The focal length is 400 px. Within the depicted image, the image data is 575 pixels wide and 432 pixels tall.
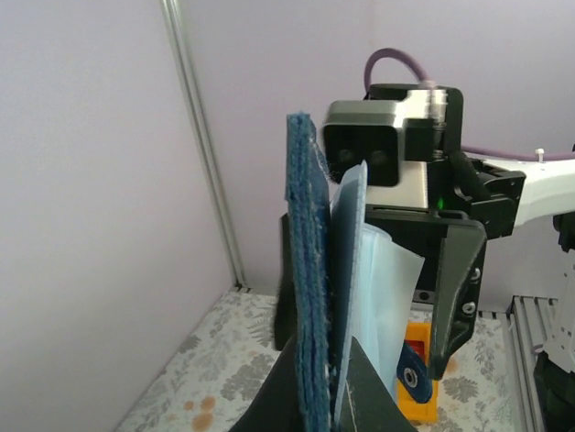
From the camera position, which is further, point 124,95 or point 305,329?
point 124,95

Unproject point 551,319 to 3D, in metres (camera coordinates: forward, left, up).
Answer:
(0.806, -0.568, -0.222)

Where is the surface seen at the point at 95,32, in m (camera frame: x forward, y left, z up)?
(0.699, 0.328, 0.315)

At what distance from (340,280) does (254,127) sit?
0.900 m

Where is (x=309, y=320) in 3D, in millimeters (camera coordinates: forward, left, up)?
(62, -4, -16)

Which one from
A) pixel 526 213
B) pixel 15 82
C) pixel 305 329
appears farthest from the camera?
pixel 15 82

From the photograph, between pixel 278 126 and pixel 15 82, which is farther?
pixel 278 126

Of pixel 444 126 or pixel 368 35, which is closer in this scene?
pixel 444 126

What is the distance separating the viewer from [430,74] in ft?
2.451

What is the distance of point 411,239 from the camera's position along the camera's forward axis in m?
0.222

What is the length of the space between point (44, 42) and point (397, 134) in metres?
0.634

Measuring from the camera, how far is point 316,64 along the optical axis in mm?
819

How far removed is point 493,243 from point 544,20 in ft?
1.482

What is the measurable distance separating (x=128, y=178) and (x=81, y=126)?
133 mm

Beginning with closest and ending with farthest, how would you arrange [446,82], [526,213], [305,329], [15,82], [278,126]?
[305,329]
[526,213]
[15,82]
[446,82]
[278,126]

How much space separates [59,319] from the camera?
664 mm

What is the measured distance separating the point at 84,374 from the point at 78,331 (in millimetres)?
82

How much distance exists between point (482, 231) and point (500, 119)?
2.121 ft

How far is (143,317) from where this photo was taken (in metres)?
0.834

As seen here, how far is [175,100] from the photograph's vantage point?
89.6cm

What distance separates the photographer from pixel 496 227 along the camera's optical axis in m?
0.306

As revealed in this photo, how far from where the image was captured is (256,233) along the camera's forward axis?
107.7 cm

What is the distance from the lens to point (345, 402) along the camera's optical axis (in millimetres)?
62
